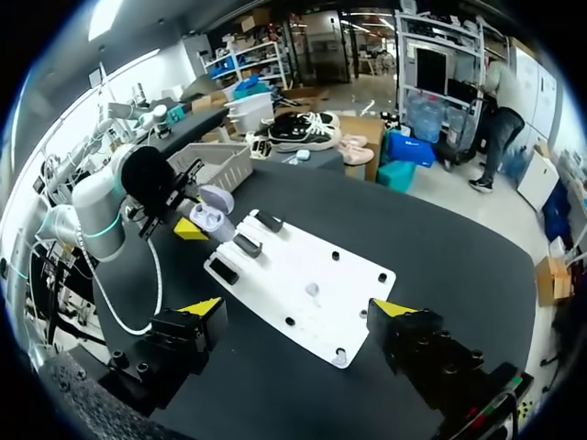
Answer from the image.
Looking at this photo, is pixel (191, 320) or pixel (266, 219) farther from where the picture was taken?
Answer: pixel (266, 219)
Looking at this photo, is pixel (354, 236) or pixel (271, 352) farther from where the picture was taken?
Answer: pixel (354, 236)
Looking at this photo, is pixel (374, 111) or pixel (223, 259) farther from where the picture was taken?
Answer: pixel (374, 111)
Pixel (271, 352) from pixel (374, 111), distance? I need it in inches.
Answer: 124.3 inches
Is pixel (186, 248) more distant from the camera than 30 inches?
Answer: nope
